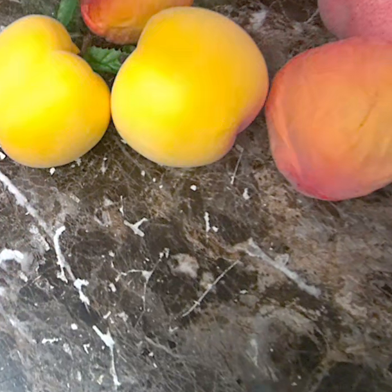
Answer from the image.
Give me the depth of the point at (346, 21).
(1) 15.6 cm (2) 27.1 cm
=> 2
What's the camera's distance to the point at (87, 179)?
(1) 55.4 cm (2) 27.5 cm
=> 2
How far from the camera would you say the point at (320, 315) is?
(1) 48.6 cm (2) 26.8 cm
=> 2
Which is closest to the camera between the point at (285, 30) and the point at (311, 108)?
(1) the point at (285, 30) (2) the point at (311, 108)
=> 2
